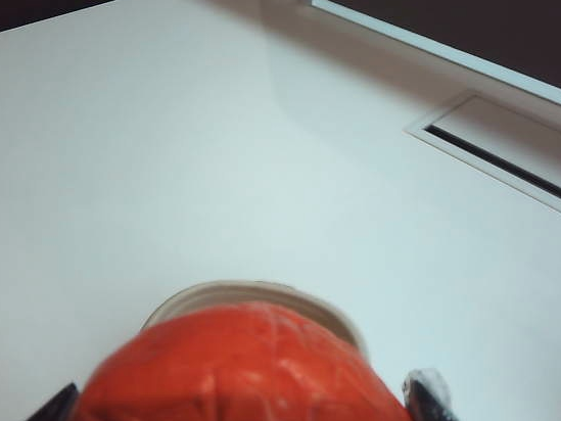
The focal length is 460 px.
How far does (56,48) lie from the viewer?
599 millimetres

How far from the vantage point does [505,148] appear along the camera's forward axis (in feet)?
1.402

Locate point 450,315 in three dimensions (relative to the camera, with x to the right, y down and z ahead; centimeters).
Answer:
(11.0, 6.8, 29.8)

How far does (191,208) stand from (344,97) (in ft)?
0.730

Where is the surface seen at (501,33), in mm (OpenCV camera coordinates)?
(228, -184, 478)

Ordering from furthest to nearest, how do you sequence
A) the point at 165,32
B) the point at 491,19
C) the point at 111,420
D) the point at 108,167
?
the point at 165,32, the point at 491,19, the point at 108,167, the point at 111,420

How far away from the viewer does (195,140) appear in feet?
1.466

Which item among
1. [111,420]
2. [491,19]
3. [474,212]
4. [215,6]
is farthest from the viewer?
[215,6]

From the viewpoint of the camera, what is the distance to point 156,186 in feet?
1.306

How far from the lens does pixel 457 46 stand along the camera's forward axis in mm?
525

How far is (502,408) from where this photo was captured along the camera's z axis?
0.254 m

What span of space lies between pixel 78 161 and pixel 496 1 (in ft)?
1.423

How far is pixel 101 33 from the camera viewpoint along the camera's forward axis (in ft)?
2.071

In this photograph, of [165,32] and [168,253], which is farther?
[165,32]

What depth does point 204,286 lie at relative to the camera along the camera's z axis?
0.843 ft

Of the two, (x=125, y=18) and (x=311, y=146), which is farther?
(x=125, y=18)

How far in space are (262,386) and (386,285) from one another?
0.837 feet

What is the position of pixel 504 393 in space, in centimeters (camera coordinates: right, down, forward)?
(12.6, 10.3, 25.9)

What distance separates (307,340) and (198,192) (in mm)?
320

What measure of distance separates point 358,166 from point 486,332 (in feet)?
0.595

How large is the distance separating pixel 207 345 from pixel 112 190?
1.119 ft

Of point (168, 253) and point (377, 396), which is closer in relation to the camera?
point (377, 396)

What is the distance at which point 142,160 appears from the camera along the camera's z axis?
42.5 centimetres
